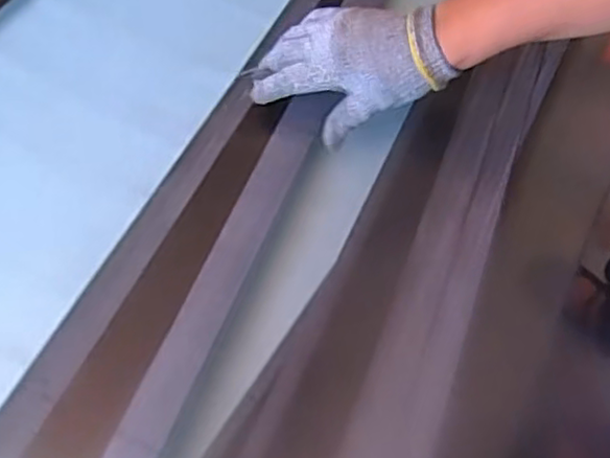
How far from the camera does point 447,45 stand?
1.593 feet

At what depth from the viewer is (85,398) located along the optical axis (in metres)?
0.523

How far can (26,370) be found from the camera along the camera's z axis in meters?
0.550

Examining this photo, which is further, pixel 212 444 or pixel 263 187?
pixel 263 187

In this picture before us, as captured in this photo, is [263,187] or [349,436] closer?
[349,436]

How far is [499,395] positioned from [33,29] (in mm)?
832

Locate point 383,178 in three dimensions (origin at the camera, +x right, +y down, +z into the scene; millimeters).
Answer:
(61, -39, 543)

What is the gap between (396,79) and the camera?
50.8cm

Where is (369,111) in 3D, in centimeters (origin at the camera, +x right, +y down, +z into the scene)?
(5.0, -9.1, 54.1)

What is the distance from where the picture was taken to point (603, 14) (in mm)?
418

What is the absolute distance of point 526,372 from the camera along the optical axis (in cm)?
112.5

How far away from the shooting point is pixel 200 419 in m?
0.496

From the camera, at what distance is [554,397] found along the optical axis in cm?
112.4

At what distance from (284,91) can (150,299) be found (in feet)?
0.588

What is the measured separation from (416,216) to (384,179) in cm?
3.8

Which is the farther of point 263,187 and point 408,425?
point 263,187

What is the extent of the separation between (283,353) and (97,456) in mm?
130

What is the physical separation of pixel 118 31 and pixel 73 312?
0.260 meters

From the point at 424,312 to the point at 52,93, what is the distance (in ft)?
1.220

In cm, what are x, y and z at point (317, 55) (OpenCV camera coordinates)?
(0.9, -12.8, 51.9)

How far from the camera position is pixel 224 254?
545 mm
